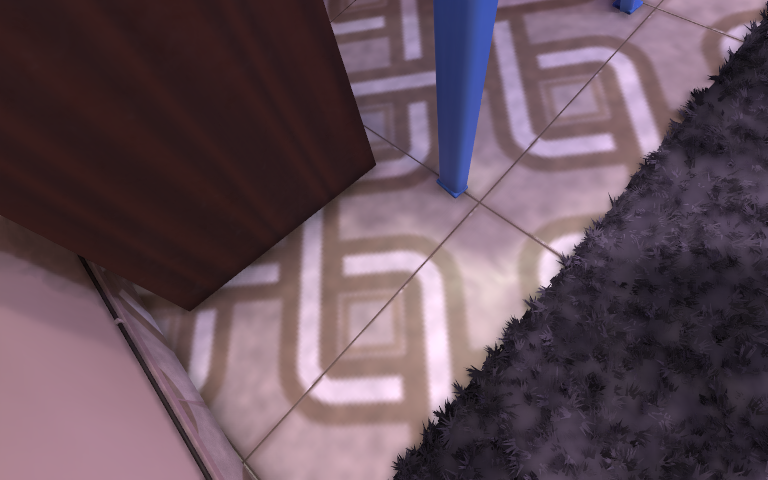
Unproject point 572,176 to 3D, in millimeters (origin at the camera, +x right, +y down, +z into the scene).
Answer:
(293, -99, 717)

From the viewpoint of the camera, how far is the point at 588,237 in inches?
26.27

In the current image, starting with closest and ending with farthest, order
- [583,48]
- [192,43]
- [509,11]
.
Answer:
[192,43] < [583,48] < [509,11]

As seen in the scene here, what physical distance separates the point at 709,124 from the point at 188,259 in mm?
802

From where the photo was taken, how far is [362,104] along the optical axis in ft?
2.79

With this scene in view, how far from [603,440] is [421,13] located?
2.651ft

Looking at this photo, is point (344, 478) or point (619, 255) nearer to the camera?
point (344, 478)

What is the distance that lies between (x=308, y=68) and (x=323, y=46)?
0.03 meters

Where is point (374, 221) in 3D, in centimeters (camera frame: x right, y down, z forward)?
(-1.5, -3.0, 74.2)

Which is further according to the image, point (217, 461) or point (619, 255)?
point (619, 255)

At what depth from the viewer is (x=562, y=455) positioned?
1.824 ft

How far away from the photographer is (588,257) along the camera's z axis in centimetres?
65.2

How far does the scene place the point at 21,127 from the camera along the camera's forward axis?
0.40m

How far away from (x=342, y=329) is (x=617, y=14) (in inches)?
29.26

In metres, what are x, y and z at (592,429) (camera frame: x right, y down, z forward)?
(0.255, 0.232, 0.564)

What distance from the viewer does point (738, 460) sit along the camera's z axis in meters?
0.53

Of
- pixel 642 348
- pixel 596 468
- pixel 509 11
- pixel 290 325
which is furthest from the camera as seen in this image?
pixel 509 11

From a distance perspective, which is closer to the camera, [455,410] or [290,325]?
[455,410]

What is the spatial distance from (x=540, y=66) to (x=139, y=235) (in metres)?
0.70

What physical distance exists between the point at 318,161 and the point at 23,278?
384 millimetres

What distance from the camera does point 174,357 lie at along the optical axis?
69.2 cm

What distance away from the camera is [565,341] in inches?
24.03

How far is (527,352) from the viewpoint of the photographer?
614 millimetres
